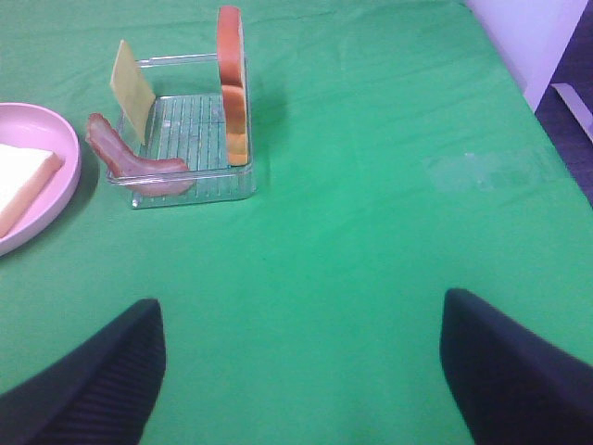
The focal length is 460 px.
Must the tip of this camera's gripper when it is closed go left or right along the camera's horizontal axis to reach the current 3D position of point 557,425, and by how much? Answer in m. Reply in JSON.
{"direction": "right", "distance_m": 0.040}

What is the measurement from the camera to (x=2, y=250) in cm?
40.7

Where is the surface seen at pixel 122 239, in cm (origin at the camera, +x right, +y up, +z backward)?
(-16.1, -3.2, -43.2)

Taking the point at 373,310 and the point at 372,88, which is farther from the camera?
the point at 372,88

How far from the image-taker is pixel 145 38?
642 millimetres

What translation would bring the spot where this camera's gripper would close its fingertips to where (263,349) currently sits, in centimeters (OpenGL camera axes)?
(-2.6, -8.1, -24.2)

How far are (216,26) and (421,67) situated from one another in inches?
11.49

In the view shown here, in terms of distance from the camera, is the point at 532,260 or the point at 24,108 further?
the point at 24,108

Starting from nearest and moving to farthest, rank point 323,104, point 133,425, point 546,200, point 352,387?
point 133,425 → point 352,387 → point 546,200 → point 323,104

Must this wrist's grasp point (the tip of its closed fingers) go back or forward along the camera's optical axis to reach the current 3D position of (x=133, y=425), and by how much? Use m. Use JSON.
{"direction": "back", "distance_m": 0.021}

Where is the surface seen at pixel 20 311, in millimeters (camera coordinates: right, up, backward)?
(-228, -88, -388)

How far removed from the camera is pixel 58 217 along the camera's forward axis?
449 mm

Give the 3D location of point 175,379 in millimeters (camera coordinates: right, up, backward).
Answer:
(-91, -131, -350)

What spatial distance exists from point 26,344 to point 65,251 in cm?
8.7

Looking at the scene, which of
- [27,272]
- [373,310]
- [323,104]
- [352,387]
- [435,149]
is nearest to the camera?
[352,387]

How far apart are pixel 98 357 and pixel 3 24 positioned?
75.5 centimetres

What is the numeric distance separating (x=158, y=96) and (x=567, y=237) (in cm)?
46.4

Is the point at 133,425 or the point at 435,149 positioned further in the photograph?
the point at 435,149

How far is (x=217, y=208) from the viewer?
453 millimetres

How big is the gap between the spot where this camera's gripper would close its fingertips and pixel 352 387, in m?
0.249

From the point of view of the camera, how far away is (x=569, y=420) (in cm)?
6.9

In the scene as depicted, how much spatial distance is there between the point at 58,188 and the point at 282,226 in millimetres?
229

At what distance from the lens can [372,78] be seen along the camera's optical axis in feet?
1.899

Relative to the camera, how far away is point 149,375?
10.8 cm

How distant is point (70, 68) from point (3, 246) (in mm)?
293

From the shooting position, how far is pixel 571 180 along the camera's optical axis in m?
0.466

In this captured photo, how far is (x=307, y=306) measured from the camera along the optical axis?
0.385 m
